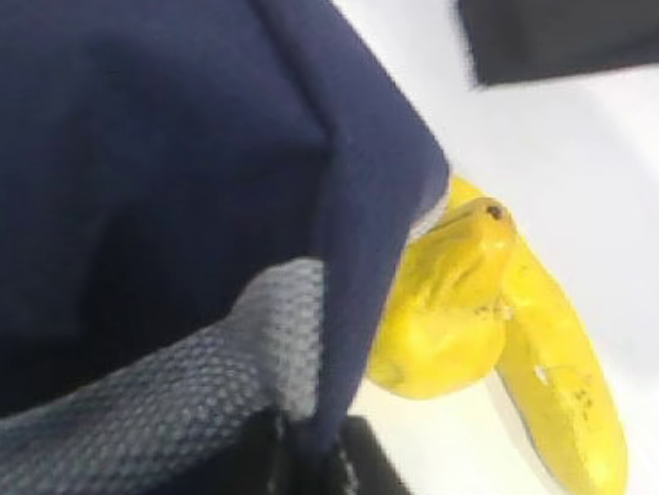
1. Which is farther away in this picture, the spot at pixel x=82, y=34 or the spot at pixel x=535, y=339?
The spot at pixel x=535, y=339.
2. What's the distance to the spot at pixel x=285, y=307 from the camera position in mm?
120 millimeters.
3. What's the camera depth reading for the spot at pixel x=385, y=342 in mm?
340 millimeters.
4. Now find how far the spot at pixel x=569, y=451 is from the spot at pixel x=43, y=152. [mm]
284 millimeters.
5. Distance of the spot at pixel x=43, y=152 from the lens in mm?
171 millimeters.
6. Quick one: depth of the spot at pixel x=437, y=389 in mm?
345 millimeters.
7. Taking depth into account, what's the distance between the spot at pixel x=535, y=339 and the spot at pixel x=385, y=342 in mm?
78 millimeters.
